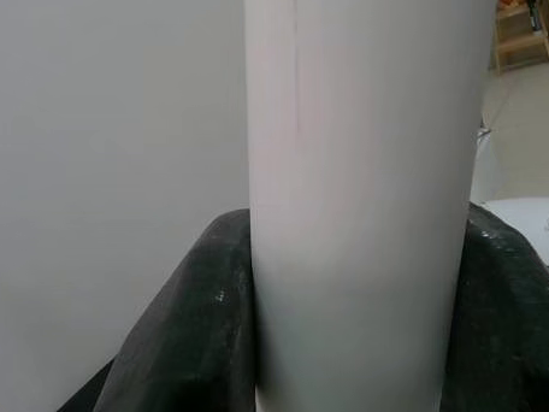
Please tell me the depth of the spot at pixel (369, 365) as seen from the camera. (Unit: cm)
7.1 cm
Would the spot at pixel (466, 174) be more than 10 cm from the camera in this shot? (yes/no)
No
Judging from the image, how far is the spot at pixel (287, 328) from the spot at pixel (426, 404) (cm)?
2.9 cm
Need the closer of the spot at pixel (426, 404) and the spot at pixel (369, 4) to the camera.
The spot at pixel (369, 4)
